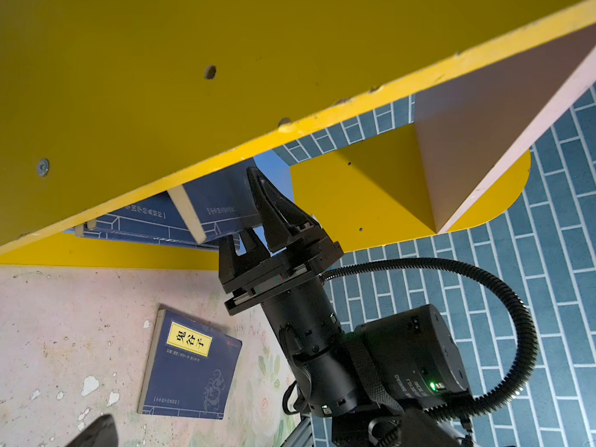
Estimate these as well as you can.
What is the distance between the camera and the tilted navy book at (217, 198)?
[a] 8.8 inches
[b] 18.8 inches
[a] 8.8 inches
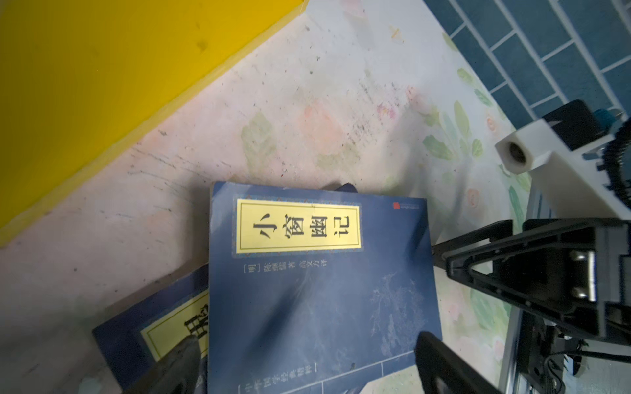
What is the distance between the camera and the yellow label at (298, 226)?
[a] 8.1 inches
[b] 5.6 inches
[b] 5.6 inches
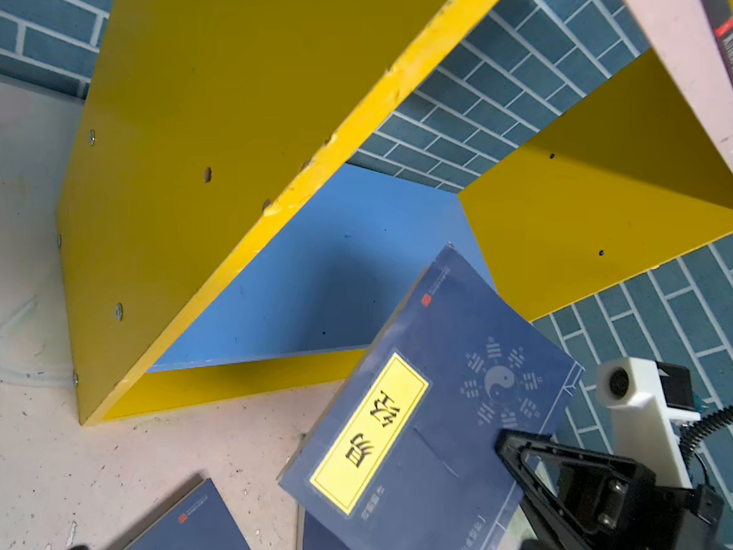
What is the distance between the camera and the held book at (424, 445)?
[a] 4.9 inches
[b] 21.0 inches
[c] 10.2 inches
[c] 10.2 inches
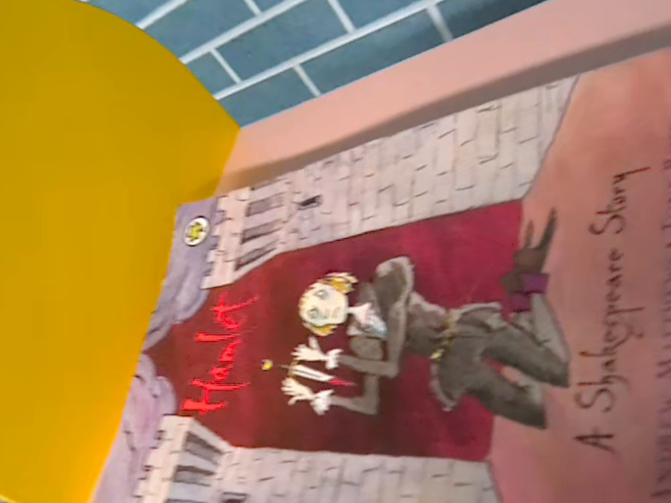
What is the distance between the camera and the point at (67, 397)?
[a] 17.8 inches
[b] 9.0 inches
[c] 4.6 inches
[b] 9.0 inches
